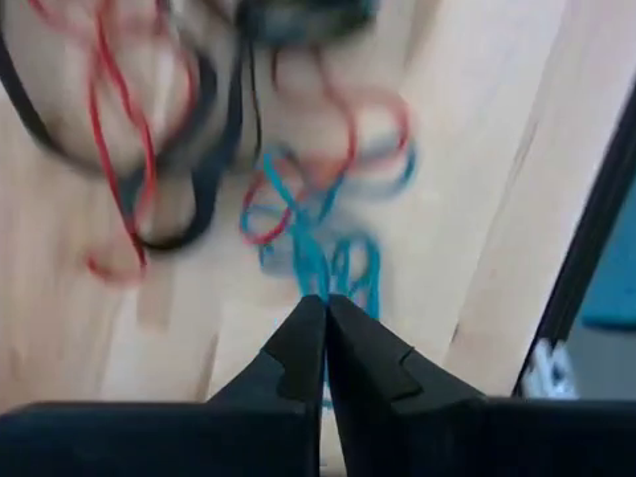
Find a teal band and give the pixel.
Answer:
(318, 259)

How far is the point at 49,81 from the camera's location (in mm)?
179

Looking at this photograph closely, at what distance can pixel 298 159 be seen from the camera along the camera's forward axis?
0.692ft

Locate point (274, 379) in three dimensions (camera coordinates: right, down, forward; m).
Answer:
(-0.006, 0.021, 0.063)

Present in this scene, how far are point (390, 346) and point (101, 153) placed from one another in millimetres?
166

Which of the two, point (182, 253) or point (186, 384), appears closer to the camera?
point (182, 253)

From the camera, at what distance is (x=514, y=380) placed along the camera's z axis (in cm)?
27.6

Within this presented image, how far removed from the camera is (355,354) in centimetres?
7.5

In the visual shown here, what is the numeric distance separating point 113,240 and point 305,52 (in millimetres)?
128

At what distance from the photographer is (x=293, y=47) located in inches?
7.71

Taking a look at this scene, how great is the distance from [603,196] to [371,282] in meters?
0.140

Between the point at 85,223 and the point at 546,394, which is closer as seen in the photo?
the point at 85,223

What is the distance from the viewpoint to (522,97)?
0.739 feet

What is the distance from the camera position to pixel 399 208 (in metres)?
0.229

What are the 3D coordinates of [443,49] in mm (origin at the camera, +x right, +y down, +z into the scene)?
(60, -91, 211)

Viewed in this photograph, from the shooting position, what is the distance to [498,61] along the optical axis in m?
0.218

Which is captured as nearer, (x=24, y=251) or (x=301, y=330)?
(x=301, y=330)

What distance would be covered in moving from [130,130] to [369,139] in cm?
11.3
